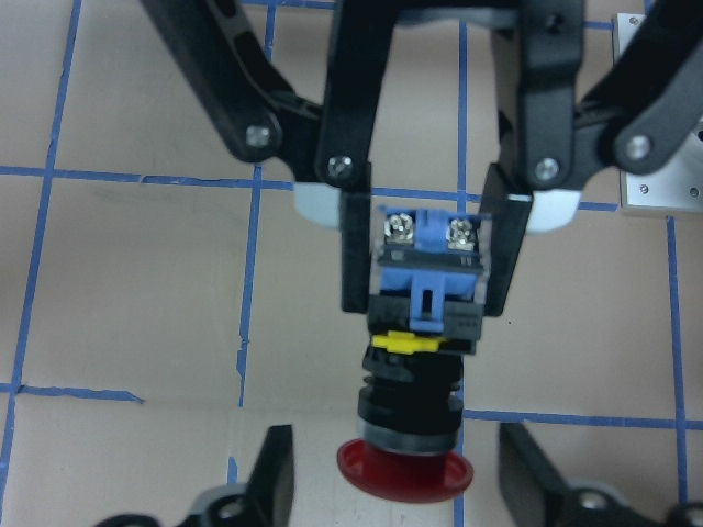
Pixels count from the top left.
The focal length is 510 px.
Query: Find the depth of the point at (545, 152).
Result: The camera is 123 millimetres from the point at (545, 152).
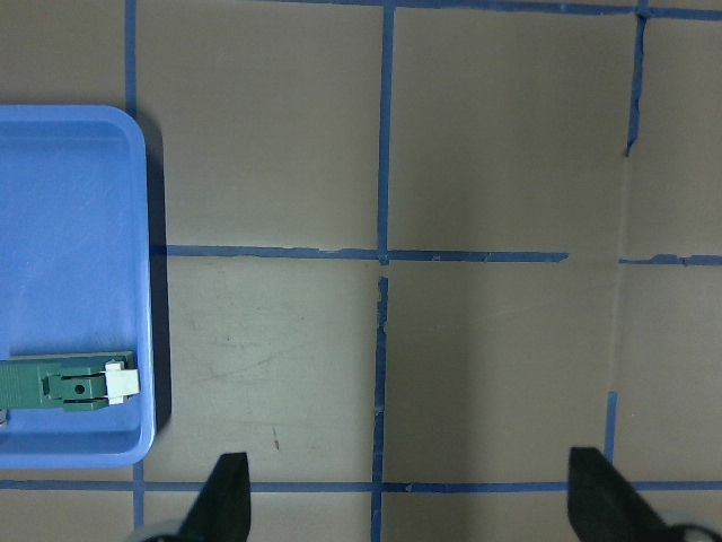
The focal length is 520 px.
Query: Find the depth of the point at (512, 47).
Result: The camera is 501 millimetres from the point at (512, 47).
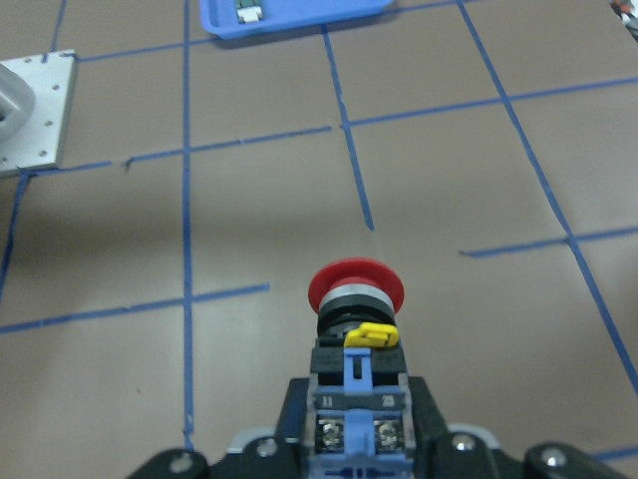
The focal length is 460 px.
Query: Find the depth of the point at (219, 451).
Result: The camera is 431 millimetres from the point at (219, 451).
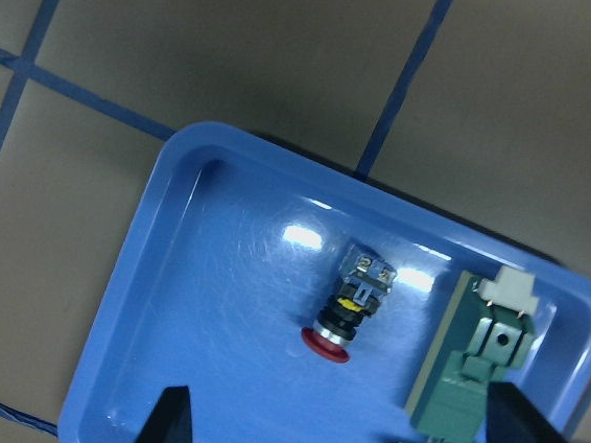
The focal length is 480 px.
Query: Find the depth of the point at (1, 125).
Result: The camera is 329 millimetres from the point at (1, 125).
